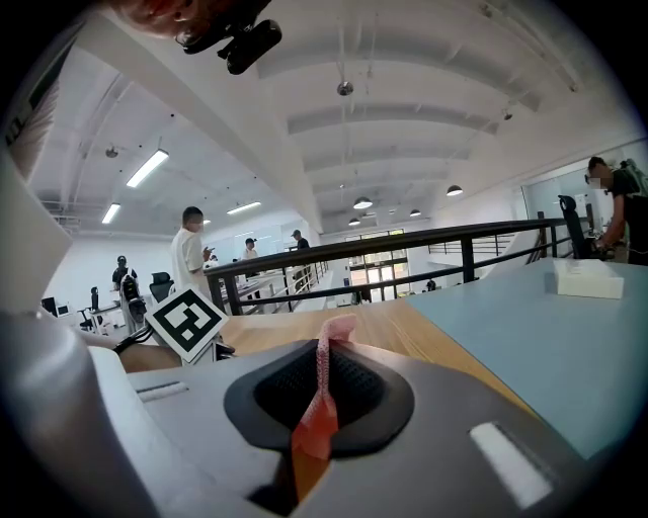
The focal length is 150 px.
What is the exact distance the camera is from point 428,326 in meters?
0.329

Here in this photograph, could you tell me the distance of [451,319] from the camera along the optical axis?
1.075ft

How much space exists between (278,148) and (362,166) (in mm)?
3324

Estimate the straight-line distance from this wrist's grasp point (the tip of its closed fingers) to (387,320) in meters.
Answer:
0.382

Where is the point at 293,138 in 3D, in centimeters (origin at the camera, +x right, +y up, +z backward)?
(-69.5, 294.3, -295.8)

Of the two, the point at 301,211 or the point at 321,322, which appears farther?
the point at 301,211

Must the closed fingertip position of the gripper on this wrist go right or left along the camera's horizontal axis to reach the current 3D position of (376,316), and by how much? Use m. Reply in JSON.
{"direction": "right", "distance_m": 0.177}

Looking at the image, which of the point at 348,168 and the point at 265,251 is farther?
the point at 265,251

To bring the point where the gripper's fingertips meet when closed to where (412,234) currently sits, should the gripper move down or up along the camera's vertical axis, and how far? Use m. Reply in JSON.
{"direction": "up", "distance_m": 0.199}

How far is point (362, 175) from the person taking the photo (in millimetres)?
5025

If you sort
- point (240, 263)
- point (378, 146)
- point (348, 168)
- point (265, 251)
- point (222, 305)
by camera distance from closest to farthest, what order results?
point (240, 263) → point (222, 305) → point (378, 146) → point (348, 168) → point (265, 251)

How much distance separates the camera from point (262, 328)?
523mm

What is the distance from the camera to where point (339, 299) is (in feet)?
27.696

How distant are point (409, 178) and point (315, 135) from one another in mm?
4076

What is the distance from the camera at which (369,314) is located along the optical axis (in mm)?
483

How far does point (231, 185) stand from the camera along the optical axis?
4.260 meters

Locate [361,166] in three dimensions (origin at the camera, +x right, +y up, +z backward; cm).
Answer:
(129.2, 320.3, -446.1)

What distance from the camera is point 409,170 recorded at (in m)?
4.739

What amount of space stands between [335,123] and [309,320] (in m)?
3.840

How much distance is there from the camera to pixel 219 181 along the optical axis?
382.5cm

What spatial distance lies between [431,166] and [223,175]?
23.094 ft

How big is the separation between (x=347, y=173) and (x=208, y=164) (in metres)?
4.284

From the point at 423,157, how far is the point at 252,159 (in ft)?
16.605

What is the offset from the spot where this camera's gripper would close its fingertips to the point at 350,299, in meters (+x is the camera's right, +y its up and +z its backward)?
(1.596, -2.031, -8.334)

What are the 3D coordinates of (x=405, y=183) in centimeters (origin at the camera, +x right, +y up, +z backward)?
(351.0, 339.0, -558.9)

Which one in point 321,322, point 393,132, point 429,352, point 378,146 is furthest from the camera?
point 378,146

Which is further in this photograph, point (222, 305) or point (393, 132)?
point (393, 132)
